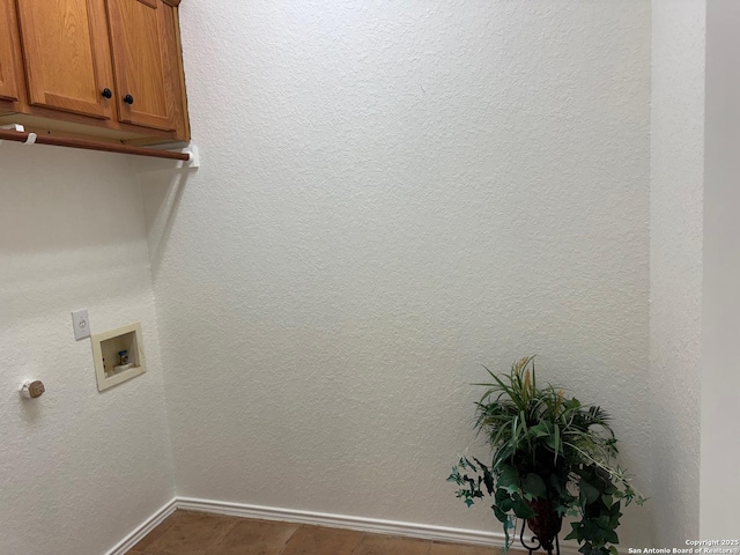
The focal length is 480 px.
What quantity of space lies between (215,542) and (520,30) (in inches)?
92.4

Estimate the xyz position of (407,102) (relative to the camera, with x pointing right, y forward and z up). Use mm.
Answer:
(142, 1833, 663)

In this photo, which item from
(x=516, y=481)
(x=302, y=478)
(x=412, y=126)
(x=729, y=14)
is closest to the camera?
(x=729, y=14)

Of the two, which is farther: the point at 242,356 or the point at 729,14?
the point at 242,356

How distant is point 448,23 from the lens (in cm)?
177

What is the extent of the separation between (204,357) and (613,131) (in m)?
1.90

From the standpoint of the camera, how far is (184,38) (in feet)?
6.77

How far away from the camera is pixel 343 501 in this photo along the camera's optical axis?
6.96 feet

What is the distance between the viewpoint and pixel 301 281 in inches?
80.3

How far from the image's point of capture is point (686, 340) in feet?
4.31

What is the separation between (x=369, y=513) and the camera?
2092 mm

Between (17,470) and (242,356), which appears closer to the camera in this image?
(17,470)

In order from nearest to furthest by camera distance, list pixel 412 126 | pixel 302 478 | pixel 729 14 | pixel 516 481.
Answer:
pixel 729 14 → pixel 516 481 → pixel 412 126 → pixel 302 478

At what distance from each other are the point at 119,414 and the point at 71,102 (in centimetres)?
125

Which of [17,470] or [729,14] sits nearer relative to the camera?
[729,14]

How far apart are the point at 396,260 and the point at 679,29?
3.70ft

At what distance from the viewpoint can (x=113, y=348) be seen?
2.10 metres

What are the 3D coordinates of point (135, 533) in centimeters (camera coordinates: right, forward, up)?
(-102, 211, -111)

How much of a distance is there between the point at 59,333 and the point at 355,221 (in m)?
1.19

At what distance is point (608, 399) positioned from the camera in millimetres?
1760

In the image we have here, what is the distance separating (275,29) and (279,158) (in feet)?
1.67

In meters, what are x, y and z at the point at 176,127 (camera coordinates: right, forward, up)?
(-0.81, 2.04, 0.63)

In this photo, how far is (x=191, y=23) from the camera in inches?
80.5
